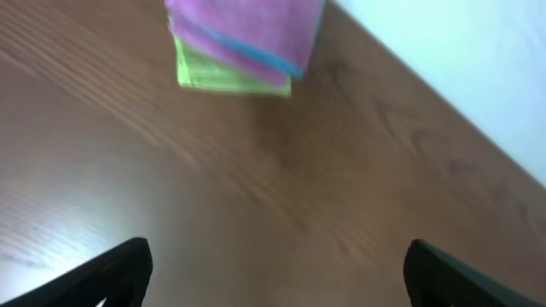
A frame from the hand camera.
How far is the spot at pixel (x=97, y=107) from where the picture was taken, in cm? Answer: approx. 33.6cm
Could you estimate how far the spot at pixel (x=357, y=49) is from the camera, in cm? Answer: approx. 47.1cm
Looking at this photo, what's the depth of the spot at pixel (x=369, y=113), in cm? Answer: approx. 47.4cm
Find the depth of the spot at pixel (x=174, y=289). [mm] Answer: approx. 358mm
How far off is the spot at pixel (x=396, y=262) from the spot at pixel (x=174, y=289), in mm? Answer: approx. 366mm
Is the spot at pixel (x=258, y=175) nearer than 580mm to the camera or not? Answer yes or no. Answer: yes
